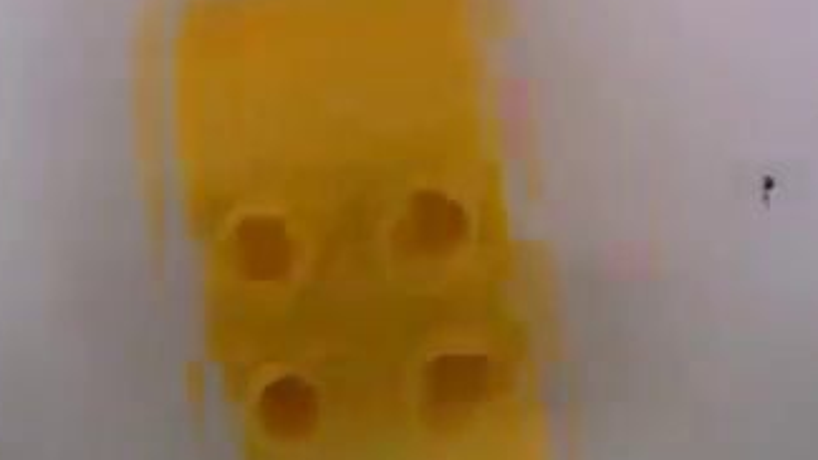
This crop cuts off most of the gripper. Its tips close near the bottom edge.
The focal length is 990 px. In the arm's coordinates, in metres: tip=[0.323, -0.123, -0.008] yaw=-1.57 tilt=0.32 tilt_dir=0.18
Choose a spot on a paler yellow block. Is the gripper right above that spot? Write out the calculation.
Paler yellow block: at (374, 286)
Going straight down, the gripper lands at: (435, 422)
Offset right in the image ≈ -0.006 m
Offset up in the image ≈ 0.014 m
Image right, in the arm's axes = (cos(yaw), sin(yaw)) = (cos(-1.57), sin(-1.57)) = (0.001, -1.000)
Image up, in the arm's axes = (-sin(yaw), cos(yaw)) = (1.000, 0.001)
Move = offset right × image right + offset up × image up = -0.006 × (0.001, -1.000) + 0.014 × (1.000, 0.001) = (0.014, 0.006) m
Target = tip + move = (0.323, -0.123) + (0.014, 0.006) = (0.337, -0.117) m
Distance to move = √(0.014² + 0.006²) = 0.015 m
Lined up (within 0.02 m)? 0.015 < 0.02, so yes
